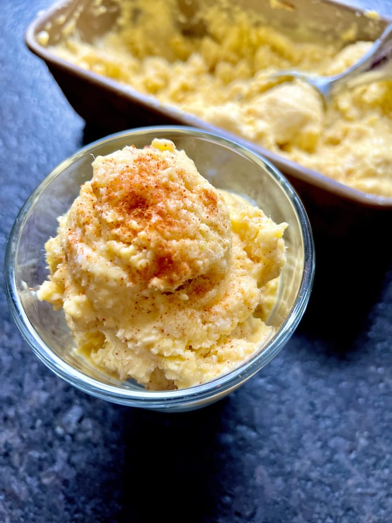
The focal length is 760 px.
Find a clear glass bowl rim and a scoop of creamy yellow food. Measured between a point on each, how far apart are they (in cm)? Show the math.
Clear glass bowl rim: at (175, 395), depth ≈ 20.9 cm
Scoop of creamy yellow food: at (163, 271), depth ≈ 21.1 cm
Difference across the image ≈ 3.4 cm
Depth difference = 21.1 - 20.9 = 0.2 cm
Straight-line distance = sqrt(difference across the image^2 + depth difference^2) = sqrt(3.4^2 + 0.2^2) = 3.4 cm
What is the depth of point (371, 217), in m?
0.267
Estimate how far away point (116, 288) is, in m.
0.212
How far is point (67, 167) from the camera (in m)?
0.249
